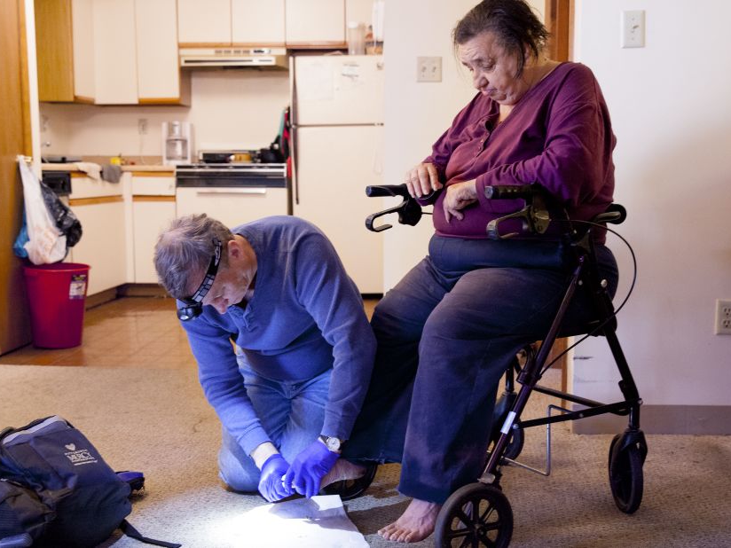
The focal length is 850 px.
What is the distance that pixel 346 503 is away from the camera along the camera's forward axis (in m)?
2.07

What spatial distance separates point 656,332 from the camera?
2.56 metres

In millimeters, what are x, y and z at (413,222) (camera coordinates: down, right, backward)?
(-128, 119, -2089)

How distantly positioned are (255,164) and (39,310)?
2.05 meters

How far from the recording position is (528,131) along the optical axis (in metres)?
1.81

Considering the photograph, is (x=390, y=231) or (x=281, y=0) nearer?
(x=390, y=231)

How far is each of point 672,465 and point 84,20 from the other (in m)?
4.79

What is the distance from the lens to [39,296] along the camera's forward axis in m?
3.82

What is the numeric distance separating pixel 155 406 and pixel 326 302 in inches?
52.0

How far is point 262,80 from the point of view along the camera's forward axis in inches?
240

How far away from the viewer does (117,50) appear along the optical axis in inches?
226

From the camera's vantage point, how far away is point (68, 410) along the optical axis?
9.46 ft

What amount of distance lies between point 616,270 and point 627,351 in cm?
79

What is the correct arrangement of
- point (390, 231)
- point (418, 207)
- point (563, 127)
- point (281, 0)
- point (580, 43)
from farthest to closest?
point (281, 0) → point (390, 231) → point (580, 43) → point (418, 207) → point (563, 127)

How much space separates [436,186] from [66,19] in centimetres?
429

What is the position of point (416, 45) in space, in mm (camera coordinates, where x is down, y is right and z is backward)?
(-909, 203, -3382)

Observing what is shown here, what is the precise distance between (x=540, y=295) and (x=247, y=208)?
400 cm

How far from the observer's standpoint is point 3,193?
12.1ft

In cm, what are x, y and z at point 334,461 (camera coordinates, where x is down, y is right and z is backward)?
(40, -7, -184)

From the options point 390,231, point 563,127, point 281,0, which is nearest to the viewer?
point 563,127

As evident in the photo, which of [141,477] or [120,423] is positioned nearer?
[141,477]

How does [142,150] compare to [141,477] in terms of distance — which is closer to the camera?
[141,477]

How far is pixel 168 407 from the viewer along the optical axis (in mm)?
2917
